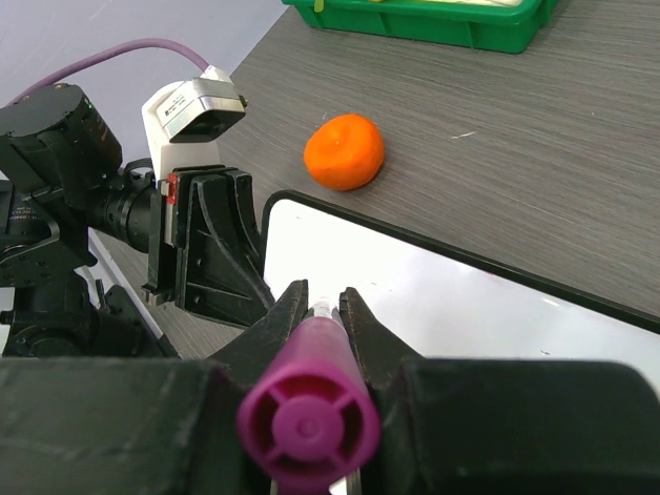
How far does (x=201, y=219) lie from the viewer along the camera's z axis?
0.271 metres

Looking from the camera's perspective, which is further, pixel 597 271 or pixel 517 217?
pixel 517 217

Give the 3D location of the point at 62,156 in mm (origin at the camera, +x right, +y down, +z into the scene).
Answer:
(-173, -59, 264)

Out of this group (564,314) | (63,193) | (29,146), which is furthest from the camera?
(63,193)

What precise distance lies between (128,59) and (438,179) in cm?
49.8

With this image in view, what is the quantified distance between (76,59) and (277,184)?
0.347 m

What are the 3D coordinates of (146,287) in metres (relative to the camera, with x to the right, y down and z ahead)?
(-0.127, 0.028, 0.285)

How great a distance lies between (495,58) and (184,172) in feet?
1.167

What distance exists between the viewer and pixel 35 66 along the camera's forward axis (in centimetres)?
54.2

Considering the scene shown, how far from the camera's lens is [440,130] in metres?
0.430

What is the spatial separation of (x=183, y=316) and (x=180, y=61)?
414 millimetres

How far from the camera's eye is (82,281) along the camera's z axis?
1.393 ft

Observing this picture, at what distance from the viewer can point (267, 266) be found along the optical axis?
29.0 centimetres

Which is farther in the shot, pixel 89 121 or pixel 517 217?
pixel 517 217

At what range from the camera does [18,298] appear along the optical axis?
36.6cm

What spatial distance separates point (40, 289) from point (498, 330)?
396 millimetres

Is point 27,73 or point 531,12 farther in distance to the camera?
point 27,73

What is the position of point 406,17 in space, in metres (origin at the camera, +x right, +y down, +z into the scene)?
(0.087, -0.264, 0.466)

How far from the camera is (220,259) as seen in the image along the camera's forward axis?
28.0 cm

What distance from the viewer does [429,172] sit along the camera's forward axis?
1.358 ft

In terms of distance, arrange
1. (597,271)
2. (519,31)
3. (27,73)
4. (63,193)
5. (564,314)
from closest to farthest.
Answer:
(564,314) → (63,193) → (597,271) → (519,31) → (27,73)

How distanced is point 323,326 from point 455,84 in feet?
1.408

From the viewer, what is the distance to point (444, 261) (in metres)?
0.212
